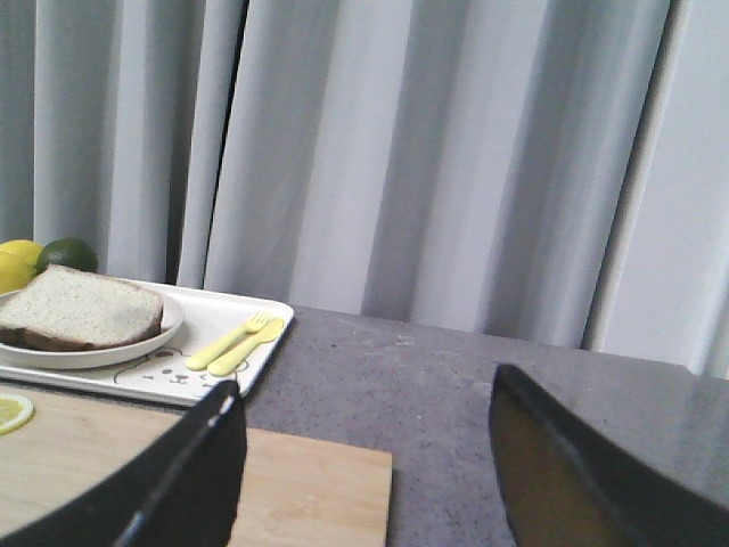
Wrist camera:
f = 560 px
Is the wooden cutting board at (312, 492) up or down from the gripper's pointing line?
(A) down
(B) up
A
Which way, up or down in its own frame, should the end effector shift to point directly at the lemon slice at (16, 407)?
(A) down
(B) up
A
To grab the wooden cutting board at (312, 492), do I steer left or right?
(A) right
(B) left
B
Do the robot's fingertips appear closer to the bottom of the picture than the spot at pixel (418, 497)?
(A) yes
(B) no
B
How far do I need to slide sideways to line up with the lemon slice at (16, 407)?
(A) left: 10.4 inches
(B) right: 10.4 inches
A
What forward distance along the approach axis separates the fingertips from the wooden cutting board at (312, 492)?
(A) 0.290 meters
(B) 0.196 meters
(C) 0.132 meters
B
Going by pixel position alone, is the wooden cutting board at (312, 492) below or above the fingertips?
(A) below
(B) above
A
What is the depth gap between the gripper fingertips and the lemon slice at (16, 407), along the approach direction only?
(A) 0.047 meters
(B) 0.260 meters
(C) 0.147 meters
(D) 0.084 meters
B
